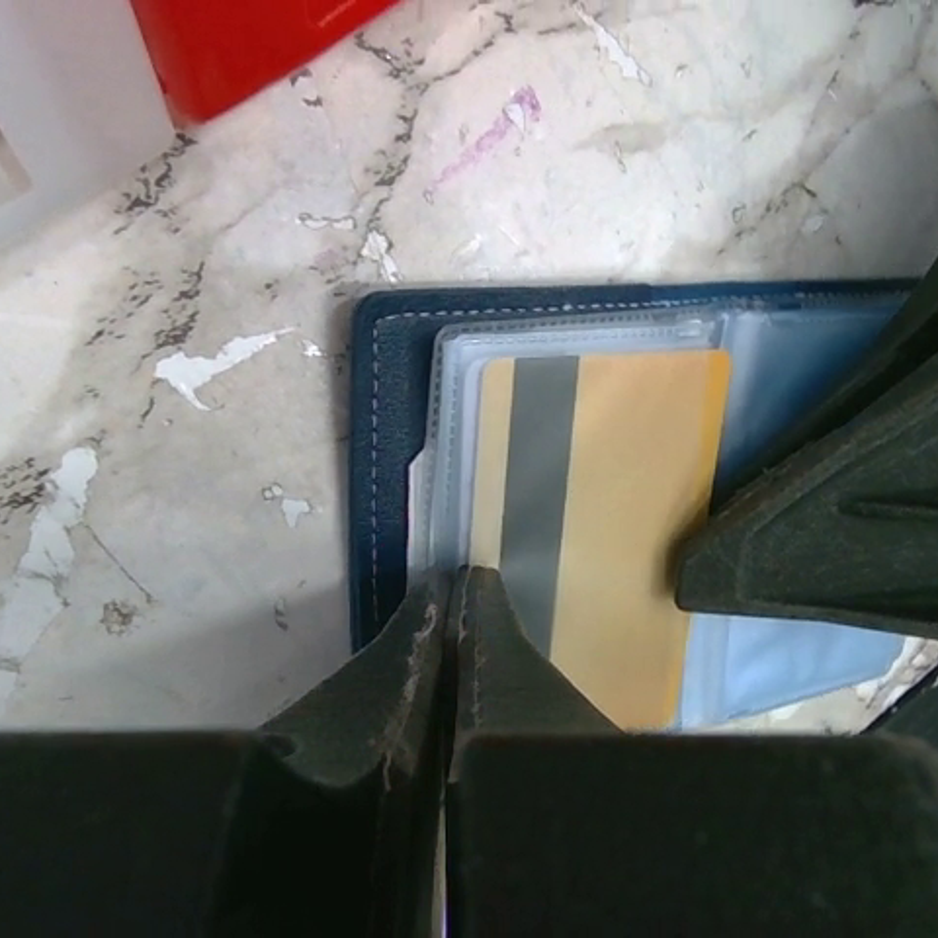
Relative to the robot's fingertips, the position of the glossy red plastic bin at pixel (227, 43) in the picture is higher.
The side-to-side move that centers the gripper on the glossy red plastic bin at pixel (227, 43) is 19mm left.
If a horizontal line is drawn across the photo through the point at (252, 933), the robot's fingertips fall above it.
